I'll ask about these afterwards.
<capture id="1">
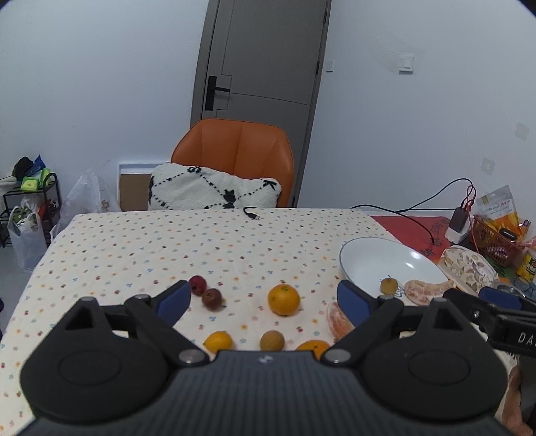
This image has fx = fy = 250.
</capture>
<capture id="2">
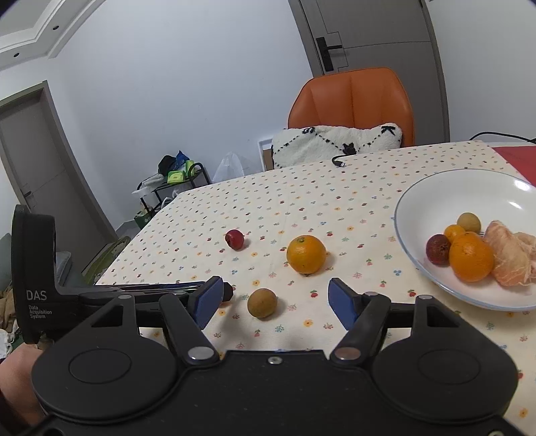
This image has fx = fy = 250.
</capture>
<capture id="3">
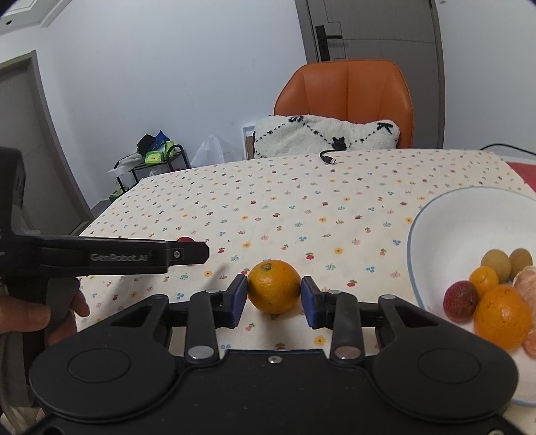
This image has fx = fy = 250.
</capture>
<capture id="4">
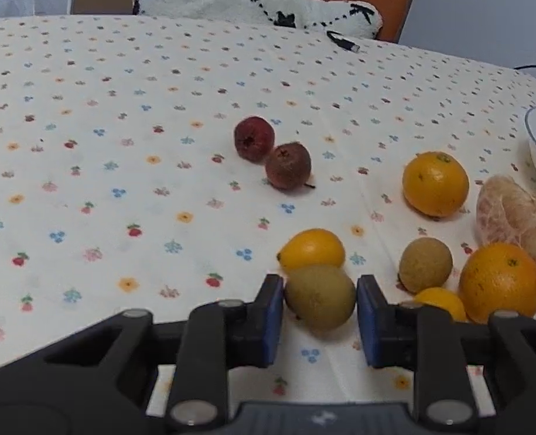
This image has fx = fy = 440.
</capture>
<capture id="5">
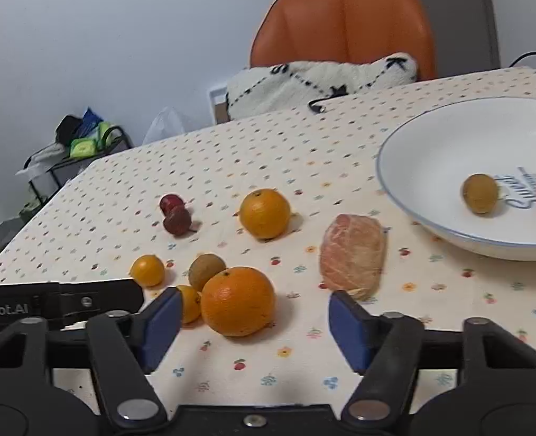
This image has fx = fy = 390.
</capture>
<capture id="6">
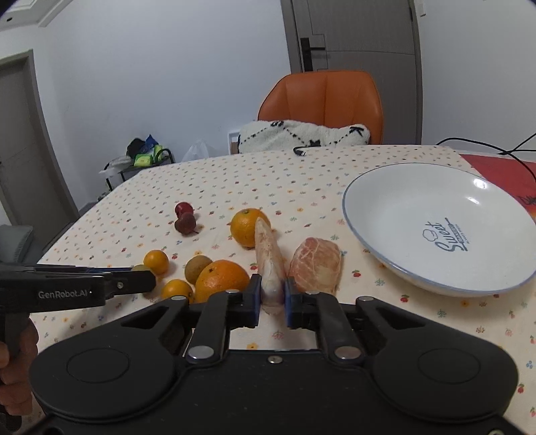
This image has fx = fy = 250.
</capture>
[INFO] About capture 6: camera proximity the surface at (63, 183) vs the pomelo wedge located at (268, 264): The pomelo wedge located at (268, 264).
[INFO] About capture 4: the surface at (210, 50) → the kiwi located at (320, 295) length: 29.1cm.
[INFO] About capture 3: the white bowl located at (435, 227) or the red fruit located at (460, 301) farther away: The white bowl.
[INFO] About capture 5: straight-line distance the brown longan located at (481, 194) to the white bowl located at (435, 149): 8.3cm.
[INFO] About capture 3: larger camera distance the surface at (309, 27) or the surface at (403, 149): The surface at (309, 27).
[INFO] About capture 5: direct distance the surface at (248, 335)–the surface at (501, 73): 49.7cm.
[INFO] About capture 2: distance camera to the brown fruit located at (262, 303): 21.1cm.
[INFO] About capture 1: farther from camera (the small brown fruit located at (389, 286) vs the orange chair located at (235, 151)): The orange chair.
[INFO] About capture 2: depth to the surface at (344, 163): 44.5cm.
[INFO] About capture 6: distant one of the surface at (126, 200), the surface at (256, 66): The surface at (256, 66).
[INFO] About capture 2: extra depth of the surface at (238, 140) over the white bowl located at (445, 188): 155.5cm.
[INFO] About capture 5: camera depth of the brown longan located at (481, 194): 23.7cm.
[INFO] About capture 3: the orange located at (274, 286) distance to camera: 14.2cm.
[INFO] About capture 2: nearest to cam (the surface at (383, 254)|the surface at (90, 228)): The surface at (383, 254).
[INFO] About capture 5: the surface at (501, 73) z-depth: 46.1cm.
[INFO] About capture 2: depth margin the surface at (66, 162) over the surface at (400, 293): 166.2cm.
